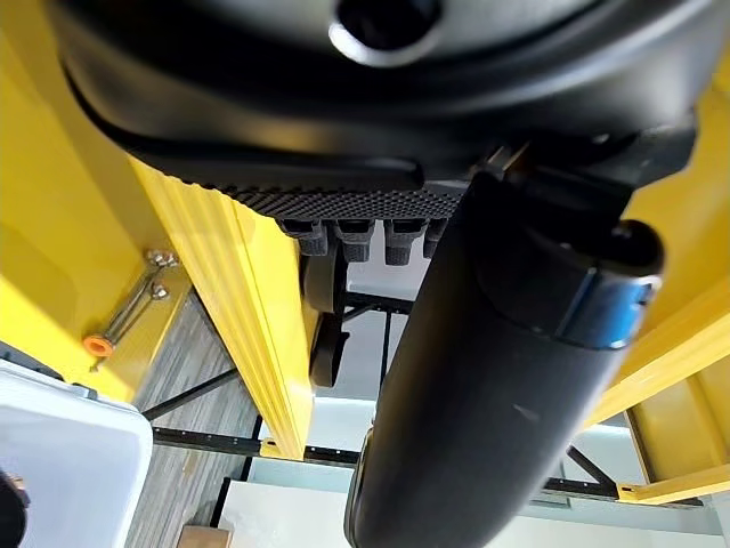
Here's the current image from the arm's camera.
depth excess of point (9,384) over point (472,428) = 123 mm.
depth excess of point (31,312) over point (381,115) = 421 mm.
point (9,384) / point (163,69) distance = 242 mm.
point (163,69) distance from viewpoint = 50 mm.
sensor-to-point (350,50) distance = 46 mm.
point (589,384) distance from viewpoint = 62 mm.
